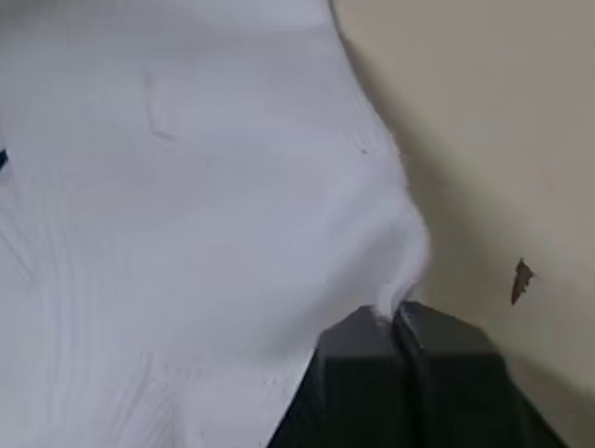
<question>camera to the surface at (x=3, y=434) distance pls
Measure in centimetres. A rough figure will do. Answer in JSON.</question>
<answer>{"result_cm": 15}</answer>
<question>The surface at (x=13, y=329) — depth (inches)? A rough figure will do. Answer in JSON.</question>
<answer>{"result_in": 6}</answer>
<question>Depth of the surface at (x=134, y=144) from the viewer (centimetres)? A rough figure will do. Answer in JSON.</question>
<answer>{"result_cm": 16}</answer>
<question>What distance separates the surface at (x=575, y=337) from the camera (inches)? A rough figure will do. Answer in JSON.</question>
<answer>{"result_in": 5}</answer>
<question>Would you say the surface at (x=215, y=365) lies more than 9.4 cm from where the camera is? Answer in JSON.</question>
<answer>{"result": true}</answer>
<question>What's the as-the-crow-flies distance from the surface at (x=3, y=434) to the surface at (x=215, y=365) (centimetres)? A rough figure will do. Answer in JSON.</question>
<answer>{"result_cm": 5}</answer>
